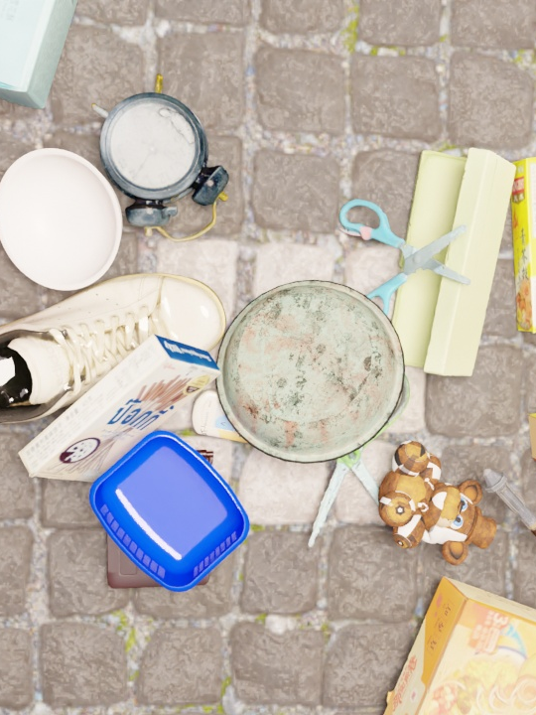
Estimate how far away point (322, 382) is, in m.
0.72
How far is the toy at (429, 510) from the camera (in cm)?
77.7
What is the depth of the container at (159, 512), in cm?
74.4
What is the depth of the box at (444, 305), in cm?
76.9
